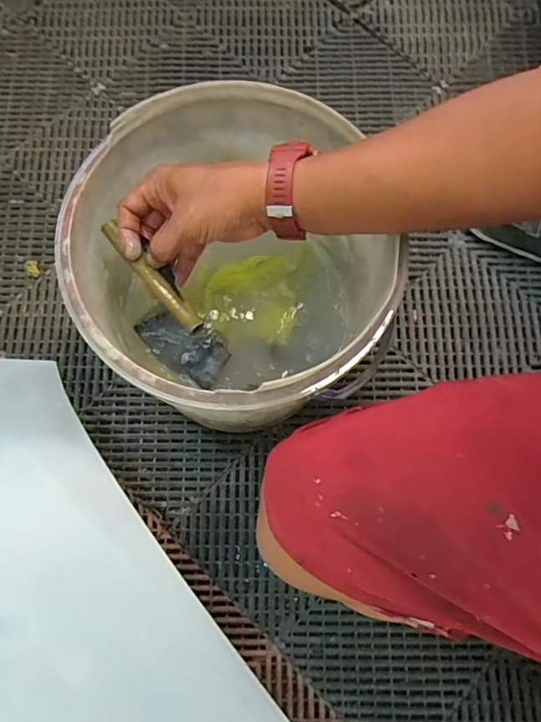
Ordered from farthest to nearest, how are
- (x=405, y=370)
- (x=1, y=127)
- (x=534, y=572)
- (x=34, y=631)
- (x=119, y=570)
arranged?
(x=1, y=127), (x=405, y=370), (x=119, y=570), (x=34, y=631), (x=534, y=572)

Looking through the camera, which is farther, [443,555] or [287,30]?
[287,30]

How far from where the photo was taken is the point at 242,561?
0.640 metres

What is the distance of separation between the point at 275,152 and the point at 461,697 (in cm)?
65.0

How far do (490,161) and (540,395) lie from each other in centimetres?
17.7

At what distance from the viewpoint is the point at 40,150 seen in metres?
0.800

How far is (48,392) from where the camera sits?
56.3 centimetres

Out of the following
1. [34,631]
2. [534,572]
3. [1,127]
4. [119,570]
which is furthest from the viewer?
[1,127]

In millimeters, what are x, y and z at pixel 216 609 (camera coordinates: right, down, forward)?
(-70, 319, 618)

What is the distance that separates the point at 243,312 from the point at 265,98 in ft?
0.744

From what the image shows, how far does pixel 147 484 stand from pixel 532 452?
48.1 centimetres

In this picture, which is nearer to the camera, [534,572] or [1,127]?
[534,572]

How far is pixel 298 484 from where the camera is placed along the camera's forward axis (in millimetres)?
361

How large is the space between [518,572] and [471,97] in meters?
0.313

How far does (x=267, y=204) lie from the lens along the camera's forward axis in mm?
403

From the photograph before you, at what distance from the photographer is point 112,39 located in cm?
86.2

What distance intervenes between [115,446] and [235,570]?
9.18 inches

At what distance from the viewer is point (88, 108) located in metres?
0.828

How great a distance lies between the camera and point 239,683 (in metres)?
0.444

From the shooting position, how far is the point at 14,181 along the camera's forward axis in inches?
30.74

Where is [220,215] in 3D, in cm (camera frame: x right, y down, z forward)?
(-4.1, -11.7, 40.7)

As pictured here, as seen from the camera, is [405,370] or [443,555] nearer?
[443,555]

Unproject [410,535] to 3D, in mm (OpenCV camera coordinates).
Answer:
(95, 118, 333)
